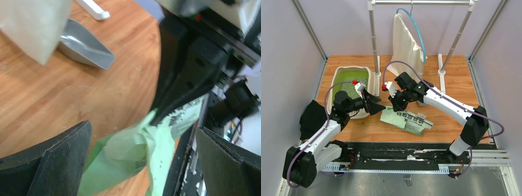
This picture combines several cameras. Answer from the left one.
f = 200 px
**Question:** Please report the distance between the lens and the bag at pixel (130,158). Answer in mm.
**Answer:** Approximately 192 mm.

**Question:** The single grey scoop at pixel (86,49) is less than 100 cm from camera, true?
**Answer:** yes

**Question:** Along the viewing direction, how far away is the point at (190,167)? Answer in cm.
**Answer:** It's about 43.1 cm away.

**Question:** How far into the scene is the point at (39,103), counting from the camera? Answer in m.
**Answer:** Somewhere near 0.349 m.

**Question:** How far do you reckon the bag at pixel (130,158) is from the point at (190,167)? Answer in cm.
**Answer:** Approximately 28.9 cm.

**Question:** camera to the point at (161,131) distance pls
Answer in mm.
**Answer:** 256 mm from the camera.

